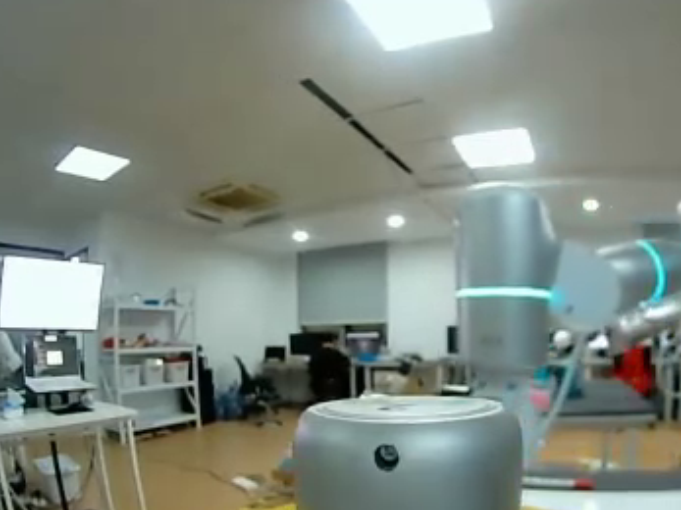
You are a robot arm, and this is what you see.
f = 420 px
[request] Estimate the distance from the camera to pixel x=220, y=32.
[reply] ~1.97 m
[request] Which is closer: pixel x=269, y=79, pixel x=124, y=326?
[reply] pixel x=269, y=79
[request] What's the distance between pixel x=124, y=326 and pixel x=269, y=79?
[reply] ~3.35 m
[request] Range to pixel x=163, y=483?
[reply] ~2.57 m
